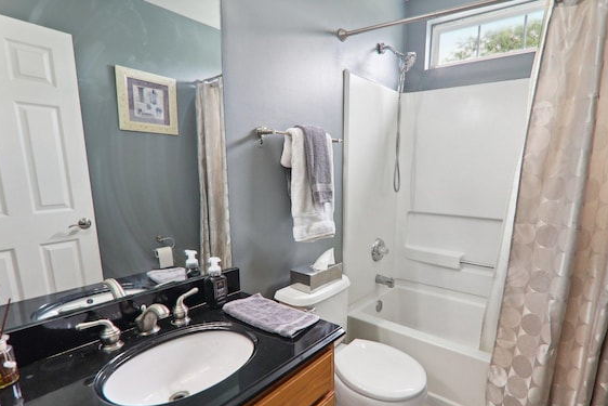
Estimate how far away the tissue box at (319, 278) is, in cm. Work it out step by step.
Edges: (289, 280), (342, 276)
Physical size: about 27.3 cm
Size in the image = sqrt((342 - 289)^2 + (280 - 276)^2) = 53 px
Focal length: about 330 px
Distance = focal length * physical size / size in the image = 330 * 27.3 / 53 = 170.0 cm
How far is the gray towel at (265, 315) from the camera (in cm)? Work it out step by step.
Edges: (222, 307), (319, 318)
Physical size: about 33.3 cm
Size in the image = sqrt((319 - 222)^2 + (318 - 307)^2) = 98 px
Distance = focal length * physical size / size in the image = 330 * 33.3 / 98 = 112.1 cm
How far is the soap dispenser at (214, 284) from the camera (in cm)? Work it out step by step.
Edges: (212, 256), (219, 306)
Physical size: about 19.2 cm
Size in the image = sqrt((219 - 212)^2 + (306 - 256)^2) = 50 px
Distance = focal length * physical size / size in the image = 330 * 19.2 / 50 = 126.7 cm
